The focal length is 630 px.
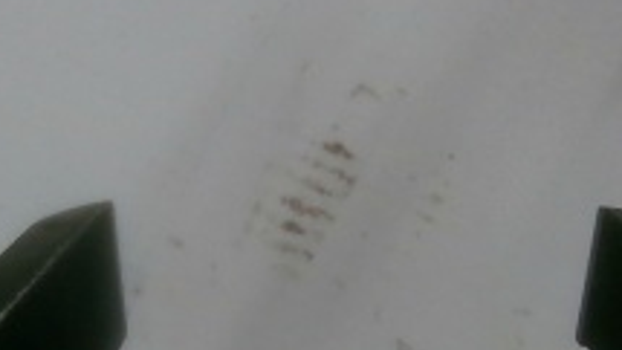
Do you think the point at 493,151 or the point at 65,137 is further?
the point at 65,137

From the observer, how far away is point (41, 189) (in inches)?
12.94

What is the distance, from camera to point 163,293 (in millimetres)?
312

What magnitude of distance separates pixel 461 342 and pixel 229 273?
117 mm

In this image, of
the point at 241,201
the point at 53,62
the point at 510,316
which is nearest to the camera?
the point at 510,316

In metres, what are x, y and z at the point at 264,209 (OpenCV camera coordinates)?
(-0.024, 0.018, 0.316)

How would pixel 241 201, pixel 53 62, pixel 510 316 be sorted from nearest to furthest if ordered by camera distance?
pixel 510 316, pixel 241 201, pixel 53 62

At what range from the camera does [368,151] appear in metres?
0.317

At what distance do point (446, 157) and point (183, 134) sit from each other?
5.30 inches

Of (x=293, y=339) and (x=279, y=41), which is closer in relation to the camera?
(x=293, y=339)

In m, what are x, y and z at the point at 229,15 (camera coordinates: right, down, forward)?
(-0.043, -0.084, 0.337)

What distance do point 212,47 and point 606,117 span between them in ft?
0.656

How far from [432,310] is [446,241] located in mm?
34

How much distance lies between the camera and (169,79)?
1.095 feet

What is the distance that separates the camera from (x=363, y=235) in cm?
30.9

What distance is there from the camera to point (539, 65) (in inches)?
12.49

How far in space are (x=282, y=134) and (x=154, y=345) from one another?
4.92 inches

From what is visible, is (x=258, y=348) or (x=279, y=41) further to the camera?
(x=279, y=41)

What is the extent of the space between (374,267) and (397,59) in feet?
0.348

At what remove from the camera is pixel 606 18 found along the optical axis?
1.045ft

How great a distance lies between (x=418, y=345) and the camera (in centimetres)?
29.7

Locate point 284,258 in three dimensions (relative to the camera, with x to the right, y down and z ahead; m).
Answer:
(-0.013, 0.042, 0.310)

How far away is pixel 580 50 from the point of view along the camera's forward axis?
317 mm
